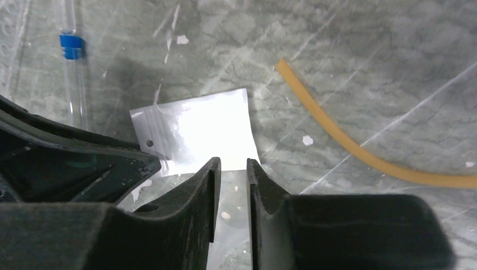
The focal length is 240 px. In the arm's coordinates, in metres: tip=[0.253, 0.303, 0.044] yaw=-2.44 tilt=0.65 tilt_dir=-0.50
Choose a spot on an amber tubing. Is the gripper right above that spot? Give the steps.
Amber tubing: at (439, 180)
Spot straight below the gripper: (246, 148)
Offset right in the picture ≈ 0.126 m
Offset up in the picture ≈ -0.011 m
Picture right, in the arm's axes = (cos(yaw), sin(yaw)) = (cos(-2.44), sin(-2.44)) = (-0.764, -0.645)
Picture up, in the arm's axes = (-sin(yaw), cos(yaw)) = (0.645, -0.764)
Move = offset right × picture right + offset up × picture up = 0.126 × (-0.764, -0.645) + (-0.011) × (0.645, -0.764) = (-0.103, -0.073) m
Goal = tip + move = (0.253, 0.303) + (-0.103, -0.073) = (0.150, 0.230) m
Distance to move = √((-0.103)² + (-0.073)²) = 0.126 m
Lined up (within 0.02 m)? 0.126 ≥ 0.02, so no
